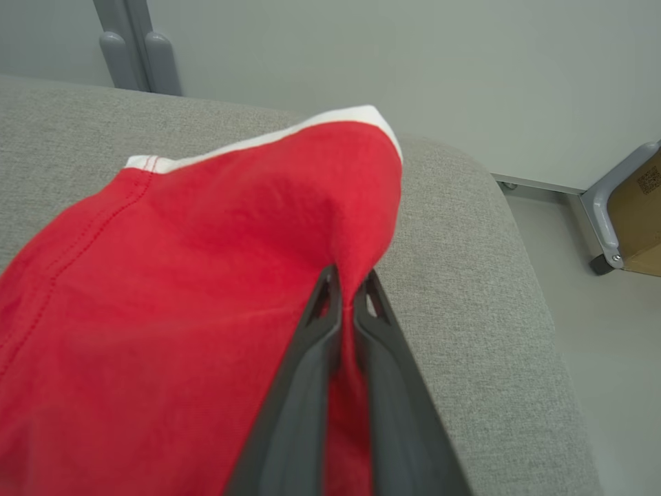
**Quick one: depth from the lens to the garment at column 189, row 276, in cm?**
approx. 14.9 cm

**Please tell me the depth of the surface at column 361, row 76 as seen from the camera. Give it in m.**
approx. 0.568 m

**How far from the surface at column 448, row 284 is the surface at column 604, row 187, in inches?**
approx. 30.1 in

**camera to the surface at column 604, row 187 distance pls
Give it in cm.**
approx. 73.4 cm

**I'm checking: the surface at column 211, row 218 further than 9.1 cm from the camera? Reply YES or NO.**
YES

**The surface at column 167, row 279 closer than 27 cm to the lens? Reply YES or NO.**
YES

